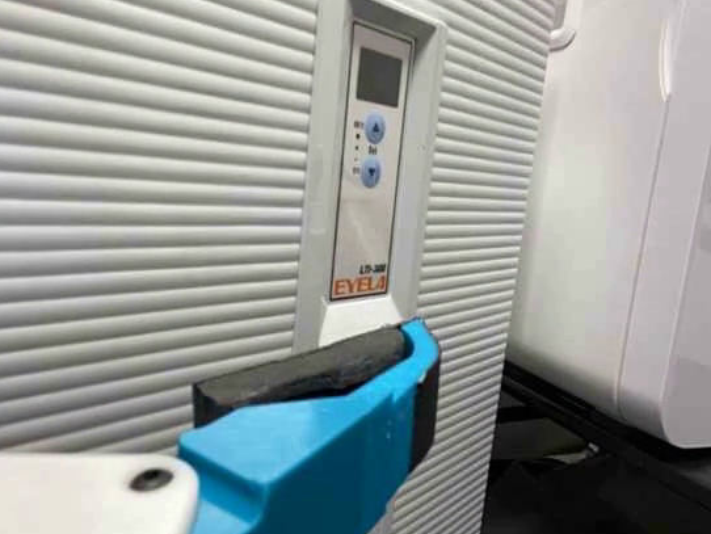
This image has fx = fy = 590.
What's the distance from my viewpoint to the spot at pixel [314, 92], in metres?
I'd say 0.205 m.
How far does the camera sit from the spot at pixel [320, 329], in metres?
Around 0.227 m.
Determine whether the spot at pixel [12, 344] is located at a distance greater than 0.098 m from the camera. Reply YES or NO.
YES
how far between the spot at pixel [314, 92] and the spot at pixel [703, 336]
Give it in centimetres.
I'd say 24.1 cm.
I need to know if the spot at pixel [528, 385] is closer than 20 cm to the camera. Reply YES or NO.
NO
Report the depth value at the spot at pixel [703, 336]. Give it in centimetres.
About 31.3 cm.
